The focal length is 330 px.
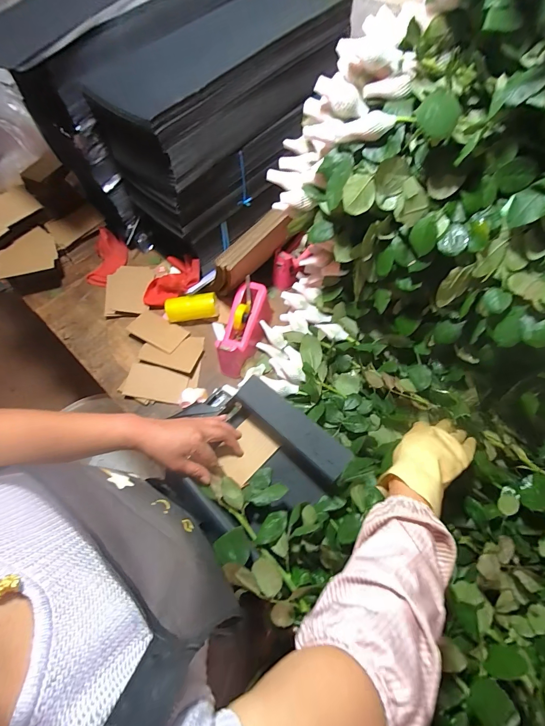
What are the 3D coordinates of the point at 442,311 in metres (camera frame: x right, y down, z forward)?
(0.292, -0.089, 0.568)

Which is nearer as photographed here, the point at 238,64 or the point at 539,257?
the point at 539,257

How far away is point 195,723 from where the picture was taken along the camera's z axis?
190 millimetres

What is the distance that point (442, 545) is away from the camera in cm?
40.4

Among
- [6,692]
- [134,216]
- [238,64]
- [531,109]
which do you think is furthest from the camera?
[134,216]

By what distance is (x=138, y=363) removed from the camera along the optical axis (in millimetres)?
801

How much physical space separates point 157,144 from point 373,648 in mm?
760

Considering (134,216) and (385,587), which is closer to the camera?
(385,587)

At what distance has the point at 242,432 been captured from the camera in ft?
1.95

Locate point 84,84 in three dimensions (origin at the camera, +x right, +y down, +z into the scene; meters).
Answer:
(-0.354, -0.526, 0.622)

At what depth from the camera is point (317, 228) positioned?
0.58 metres

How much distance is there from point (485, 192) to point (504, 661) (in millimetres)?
576

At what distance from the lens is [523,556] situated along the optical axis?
517 millimetres

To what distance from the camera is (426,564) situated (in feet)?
1.17

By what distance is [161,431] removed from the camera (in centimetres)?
50.3

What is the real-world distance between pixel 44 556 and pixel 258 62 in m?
0.81

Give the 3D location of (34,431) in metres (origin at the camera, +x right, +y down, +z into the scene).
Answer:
(-0.320, 0.093, 0.445)

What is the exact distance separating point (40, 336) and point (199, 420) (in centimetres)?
224.9

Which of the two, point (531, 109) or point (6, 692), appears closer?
point (6, 692)

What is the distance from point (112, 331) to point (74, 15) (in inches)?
24.73

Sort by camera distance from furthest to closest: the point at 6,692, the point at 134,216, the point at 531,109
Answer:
the point at 134,216 > the point at 531,109 > the point at 6,692

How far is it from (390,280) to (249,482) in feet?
1.38

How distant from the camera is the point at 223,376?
79.5 cm
